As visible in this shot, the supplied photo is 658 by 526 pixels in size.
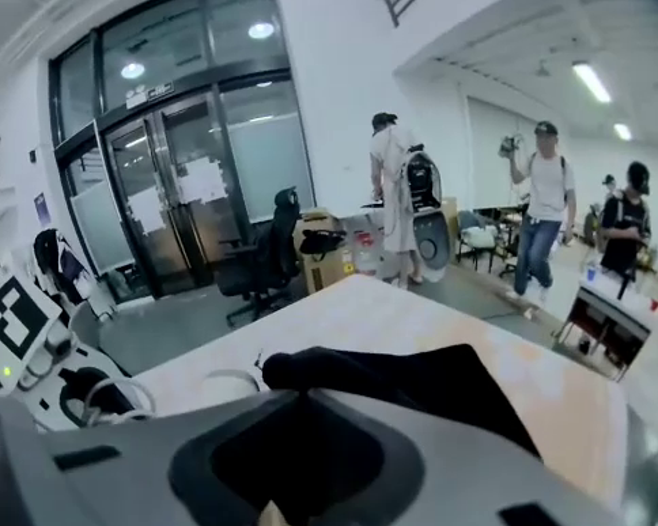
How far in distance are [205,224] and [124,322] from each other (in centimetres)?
178.2

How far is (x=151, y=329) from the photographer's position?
175.3 centimetres

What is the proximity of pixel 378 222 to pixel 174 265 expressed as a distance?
105.72 inches

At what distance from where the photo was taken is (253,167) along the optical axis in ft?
7.742

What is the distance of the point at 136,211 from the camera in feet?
6.613

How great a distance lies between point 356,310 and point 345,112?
2.524 metres

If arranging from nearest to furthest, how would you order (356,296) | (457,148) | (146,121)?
1. (356,296)
2. (146,121)
3. (457,148)

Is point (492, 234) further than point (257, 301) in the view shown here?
Yes

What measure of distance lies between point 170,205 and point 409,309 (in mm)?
2880

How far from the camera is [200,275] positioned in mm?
2518

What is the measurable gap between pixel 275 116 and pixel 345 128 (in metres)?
0.870

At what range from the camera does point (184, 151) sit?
6.658 feet

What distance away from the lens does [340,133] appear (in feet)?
7.319

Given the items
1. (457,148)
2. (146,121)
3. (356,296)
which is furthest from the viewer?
(457,148)

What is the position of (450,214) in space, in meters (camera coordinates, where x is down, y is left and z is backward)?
(-0.707, -1.706, -2.710)

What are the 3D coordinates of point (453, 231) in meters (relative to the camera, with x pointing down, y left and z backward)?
(-0.479, -1.809, -2.815)

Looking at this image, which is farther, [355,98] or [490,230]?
[490,230]

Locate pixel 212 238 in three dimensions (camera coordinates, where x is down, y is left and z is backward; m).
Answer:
(-0.354, 1.529, -2.476)

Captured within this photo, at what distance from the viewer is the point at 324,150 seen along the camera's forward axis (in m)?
2.267

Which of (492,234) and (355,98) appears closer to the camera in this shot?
(355,98)

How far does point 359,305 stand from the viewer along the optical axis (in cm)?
47.7

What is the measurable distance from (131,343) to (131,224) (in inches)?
62.02

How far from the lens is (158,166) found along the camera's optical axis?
76.77 inches
